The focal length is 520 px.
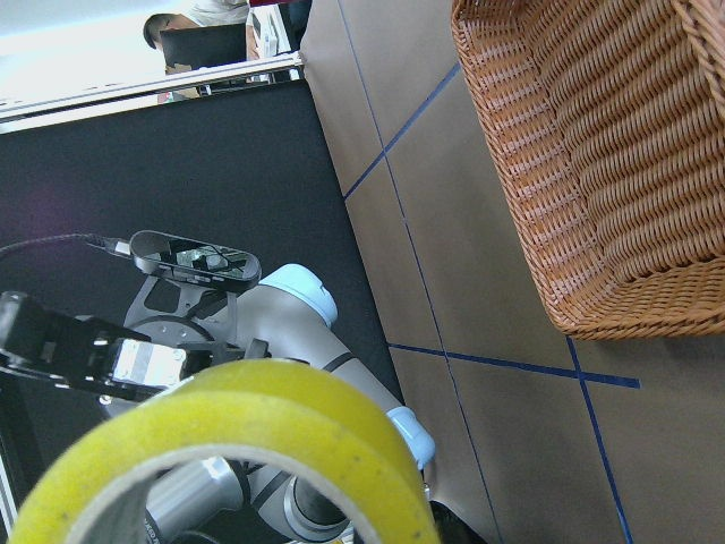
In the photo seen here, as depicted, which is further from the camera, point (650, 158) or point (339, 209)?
point (339, 209)

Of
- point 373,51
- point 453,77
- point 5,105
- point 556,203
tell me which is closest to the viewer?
point 556,203

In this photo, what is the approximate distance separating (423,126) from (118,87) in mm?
835

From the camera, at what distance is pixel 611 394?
554 mm

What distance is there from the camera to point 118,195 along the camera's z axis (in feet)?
4.217

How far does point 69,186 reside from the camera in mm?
1262

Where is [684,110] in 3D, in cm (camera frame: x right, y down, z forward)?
(22.9, -11.4, 37.3)

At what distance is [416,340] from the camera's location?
3.716 feet

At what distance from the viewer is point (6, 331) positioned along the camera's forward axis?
0.863ft

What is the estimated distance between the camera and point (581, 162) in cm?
48.5

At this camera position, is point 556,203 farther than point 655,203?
Yes

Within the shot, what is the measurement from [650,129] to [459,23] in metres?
0.216

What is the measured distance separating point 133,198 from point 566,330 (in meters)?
1.133

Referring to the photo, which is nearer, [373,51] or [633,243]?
[633,243]

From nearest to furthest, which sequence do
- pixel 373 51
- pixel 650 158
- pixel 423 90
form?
pixel 650 158 → pixel 423 90 → pixel 373 51

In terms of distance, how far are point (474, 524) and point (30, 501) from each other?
46.07 inches

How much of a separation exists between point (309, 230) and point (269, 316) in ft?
3.012

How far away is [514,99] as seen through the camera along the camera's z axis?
512 mm

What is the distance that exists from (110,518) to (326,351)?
0.370m

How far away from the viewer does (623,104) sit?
1.393 ft

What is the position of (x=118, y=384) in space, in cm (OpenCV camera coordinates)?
(-14.9, 7.0, 31.8)

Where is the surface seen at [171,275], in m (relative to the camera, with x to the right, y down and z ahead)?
(-0.142, 0.004, 0.388)

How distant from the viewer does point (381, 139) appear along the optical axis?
1.001 meters
